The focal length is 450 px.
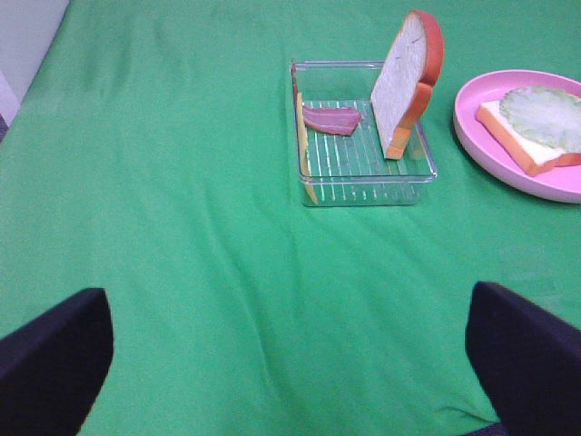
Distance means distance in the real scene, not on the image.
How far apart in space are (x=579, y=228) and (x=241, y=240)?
0.34 m

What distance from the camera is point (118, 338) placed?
36.3cm

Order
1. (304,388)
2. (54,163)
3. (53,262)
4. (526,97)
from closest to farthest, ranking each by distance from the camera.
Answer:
(304,388) < (53,262) < (54,163) < (526,97)

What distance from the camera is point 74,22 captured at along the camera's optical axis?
2.189 ft

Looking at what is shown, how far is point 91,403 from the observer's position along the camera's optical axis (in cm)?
11.0

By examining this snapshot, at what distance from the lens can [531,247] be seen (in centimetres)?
43.3

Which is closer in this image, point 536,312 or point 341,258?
point 536,312

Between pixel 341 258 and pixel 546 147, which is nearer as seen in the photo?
pixel 341 258

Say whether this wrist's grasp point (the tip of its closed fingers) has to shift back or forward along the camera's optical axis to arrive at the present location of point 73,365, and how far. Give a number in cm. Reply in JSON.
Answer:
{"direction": "back", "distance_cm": 2.0}

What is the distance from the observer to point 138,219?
17.32 inches

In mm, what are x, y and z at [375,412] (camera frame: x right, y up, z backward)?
(64, -158, -333)

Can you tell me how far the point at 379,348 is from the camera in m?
0.36

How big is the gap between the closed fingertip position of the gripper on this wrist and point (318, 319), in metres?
0.27

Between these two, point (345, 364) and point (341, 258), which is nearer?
point (345, 364)

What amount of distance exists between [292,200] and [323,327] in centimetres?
14.0

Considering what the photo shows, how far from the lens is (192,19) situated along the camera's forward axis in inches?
26.97

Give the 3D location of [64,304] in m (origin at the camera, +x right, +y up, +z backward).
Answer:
(-0.052, -0.025, -0.104)

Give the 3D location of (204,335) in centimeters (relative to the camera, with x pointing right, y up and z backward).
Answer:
(-6.8, -11.2, -36.6)

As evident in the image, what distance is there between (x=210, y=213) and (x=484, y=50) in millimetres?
478

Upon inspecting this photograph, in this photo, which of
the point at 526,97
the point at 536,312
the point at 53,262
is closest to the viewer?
the point at 536,312

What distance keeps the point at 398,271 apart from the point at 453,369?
92mm

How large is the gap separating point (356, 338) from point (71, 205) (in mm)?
302

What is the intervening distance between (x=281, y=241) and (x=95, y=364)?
321mm

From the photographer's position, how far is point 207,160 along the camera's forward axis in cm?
49.6

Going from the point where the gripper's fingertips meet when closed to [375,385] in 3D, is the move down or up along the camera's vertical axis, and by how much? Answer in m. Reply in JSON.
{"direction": "down", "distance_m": 0.112}

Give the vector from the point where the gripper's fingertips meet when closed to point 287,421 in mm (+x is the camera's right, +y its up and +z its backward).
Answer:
(-1, -130, -206)

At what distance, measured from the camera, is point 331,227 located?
0.44 meters
